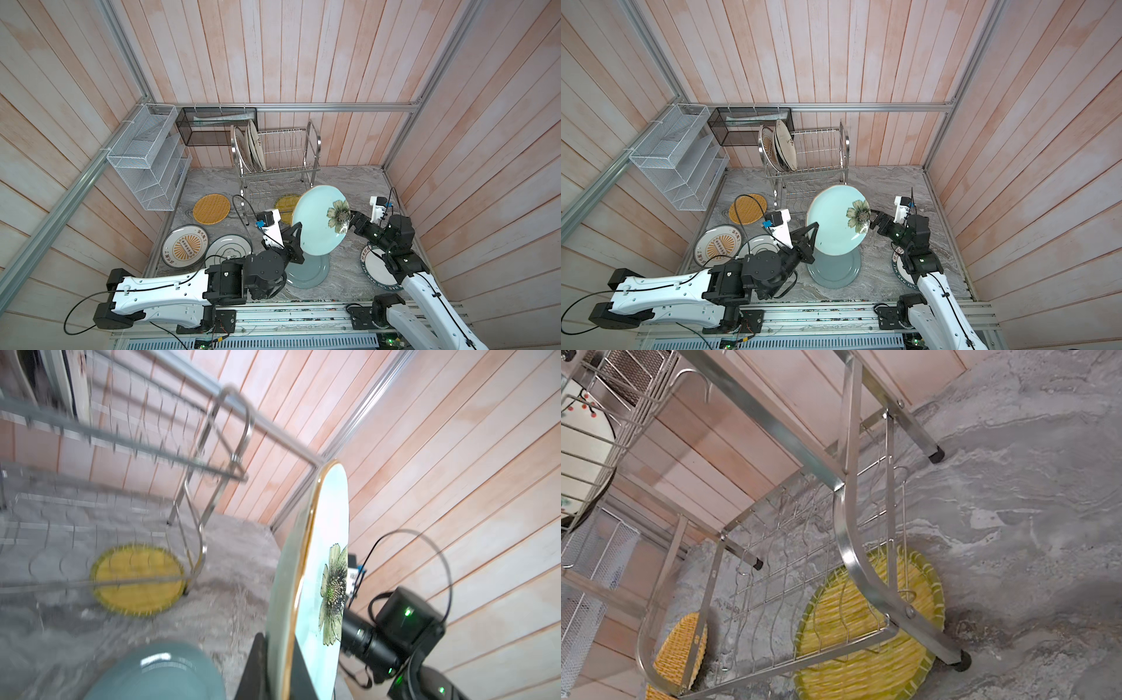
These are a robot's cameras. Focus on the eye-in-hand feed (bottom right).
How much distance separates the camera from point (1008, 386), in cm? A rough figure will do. Somewhere near 47 centimeters.
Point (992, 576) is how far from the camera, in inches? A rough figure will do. Roughly 14 inches.
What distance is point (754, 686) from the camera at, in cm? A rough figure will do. Estimated at 49 centimeters.
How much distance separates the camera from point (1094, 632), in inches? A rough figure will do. Around 11 inches.
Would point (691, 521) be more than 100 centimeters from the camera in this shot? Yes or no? No
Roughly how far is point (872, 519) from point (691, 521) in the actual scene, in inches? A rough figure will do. ~10 inches
